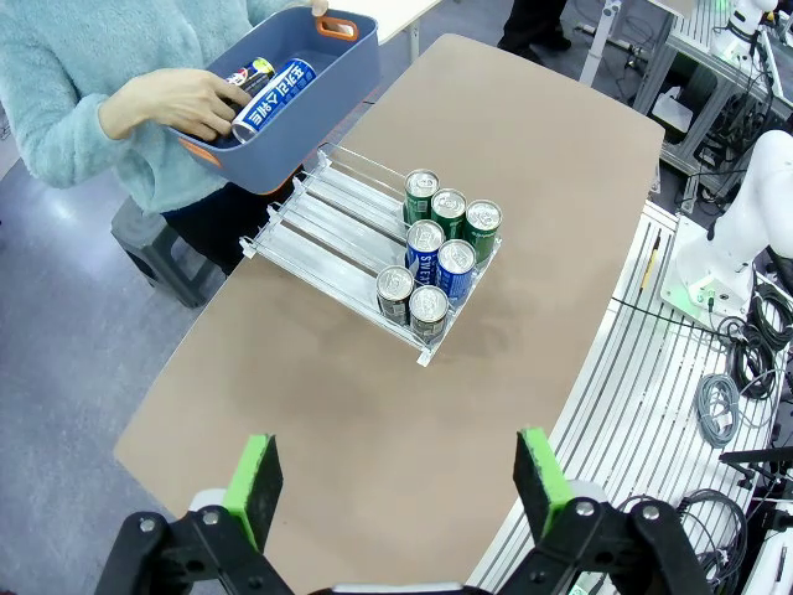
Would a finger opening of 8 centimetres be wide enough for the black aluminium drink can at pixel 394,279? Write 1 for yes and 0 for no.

1

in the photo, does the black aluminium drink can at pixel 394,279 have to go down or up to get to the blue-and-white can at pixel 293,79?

Up.

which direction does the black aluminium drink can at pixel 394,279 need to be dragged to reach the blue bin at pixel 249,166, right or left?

Left.

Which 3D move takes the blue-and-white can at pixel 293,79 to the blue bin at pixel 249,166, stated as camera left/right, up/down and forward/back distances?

Left: 3.7 centimetres, then down: 14.3 centimetres, then back: 4.5 centimetres.

